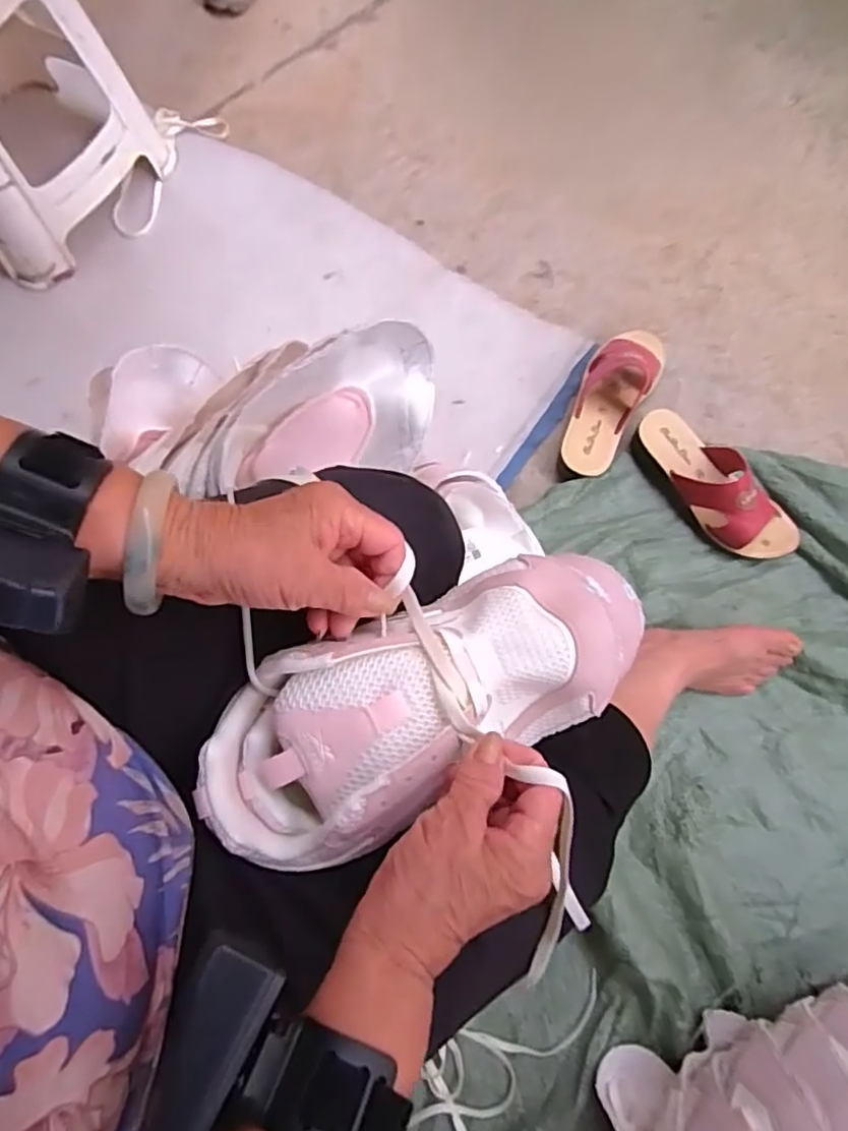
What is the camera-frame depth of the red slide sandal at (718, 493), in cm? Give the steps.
Edges: (658, 409), (774, 558)
True span across the view ≈ 22.4 cm
Span in pixels = √((774 - 658)² + (558 - 409)²) = 189 px
Focal length ≈ 650 px
Distance from the camera = focal length · true span / span in pixels = 650 · 22.4 / 189 = 77.0 cm
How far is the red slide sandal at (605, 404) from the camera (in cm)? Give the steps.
Edges: (648, 332), (569, 474)
True span across the view ≈ 20.1 cm
Span in pixels = √((648 - 569)² + (474 - 332)²) = 162 px
Distance from the camera = focal length · true span / span in pixels = 650 · 20.1 / 162 = 80.6 cm
